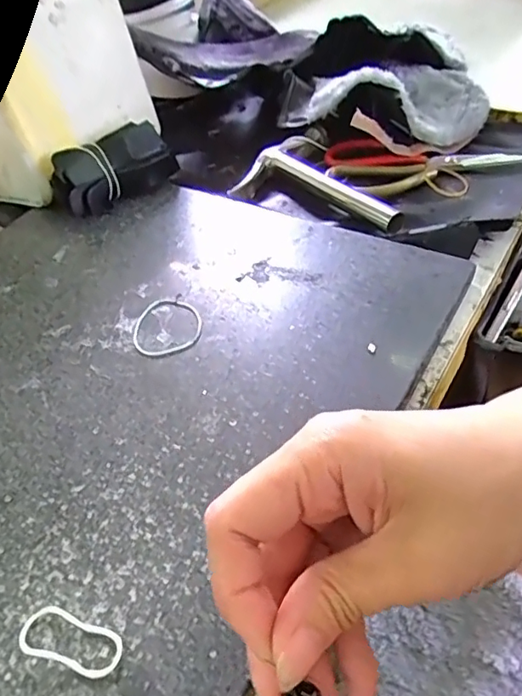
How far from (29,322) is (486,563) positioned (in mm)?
365

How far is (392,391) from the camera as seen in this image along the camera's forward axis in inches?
13.41

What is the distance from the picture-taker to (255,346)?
376 millimetres

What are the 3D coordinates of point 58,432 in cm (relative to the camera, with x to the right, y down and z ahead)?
(-12.6, 5.3, 34.0)

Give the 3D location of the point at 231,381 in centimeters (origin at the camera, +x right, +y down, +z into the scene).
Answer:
(-1.9, 2.2, 35.5)

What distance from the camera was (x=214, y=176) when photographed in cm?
59.4

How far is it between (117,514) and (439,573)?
0.193m

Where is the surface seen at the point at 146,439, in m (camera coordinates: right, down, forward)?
(-0.069, 0.055, 0.330)

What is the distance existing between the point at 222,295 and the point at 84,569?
21.5cm

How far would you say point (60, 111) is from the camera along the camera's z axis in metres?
0.506

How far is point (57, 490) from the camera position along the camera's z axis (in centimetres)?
31.1

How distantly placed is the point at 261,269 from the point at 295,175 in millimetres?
154

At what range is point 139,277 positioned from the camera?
44.4 centimetres

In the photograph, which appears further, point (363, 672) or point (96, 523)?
point (96, 523)

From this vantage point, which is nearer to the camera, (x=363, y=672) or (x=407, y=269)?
(x=363, y=672)

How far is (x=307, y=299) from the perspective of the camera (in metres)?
0.405

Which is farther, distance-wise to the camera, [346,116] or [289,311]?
[346,116]

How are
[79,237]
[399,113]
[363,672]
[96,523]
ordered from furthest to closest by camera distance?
[399,113]
[79,237]
[96,523]
[363,672]

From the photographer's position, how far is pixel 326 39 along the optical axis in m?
0.616

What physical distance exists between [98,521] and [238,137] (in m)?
0.505

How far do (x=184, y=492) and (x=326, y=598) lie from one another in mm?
154

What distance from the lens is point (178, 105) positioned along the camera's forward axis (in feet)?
2.337

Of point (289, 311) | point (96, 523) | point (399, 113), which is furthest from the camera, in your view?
point (399, 113)
